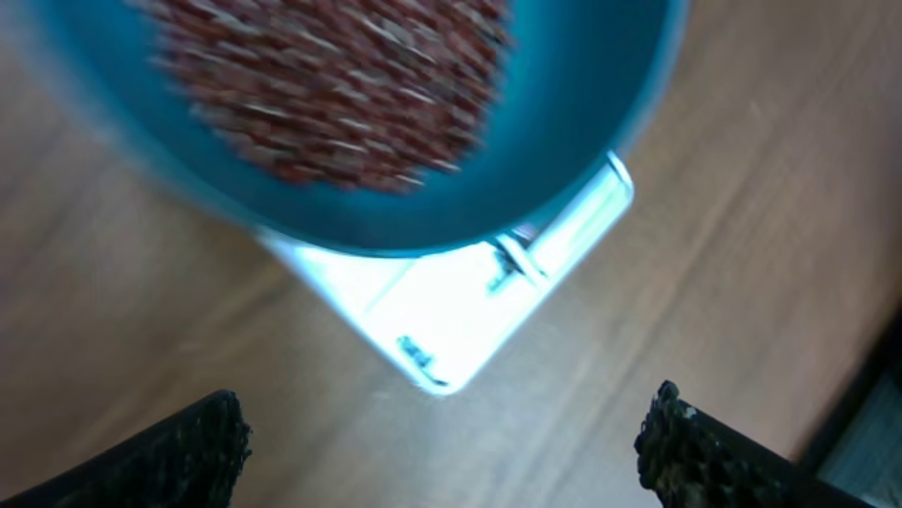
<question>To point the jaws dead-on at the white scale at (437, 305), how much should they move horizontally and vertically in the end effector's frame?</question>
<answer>Left 0.7 centimetres / down 4.0 centimetres.</answer>
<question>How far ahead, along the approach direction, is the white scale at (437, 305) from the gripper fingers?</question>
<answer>10.7 centimetres.</answer>
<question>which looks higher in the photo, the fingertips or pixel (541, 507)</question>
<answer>The fingertips.</answer>
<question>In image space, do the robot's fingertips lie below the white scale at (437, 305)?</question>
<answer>Yes.</answer>
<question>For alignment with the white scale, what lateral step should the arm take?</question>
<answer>Left 0.7 centimetres.</answer>
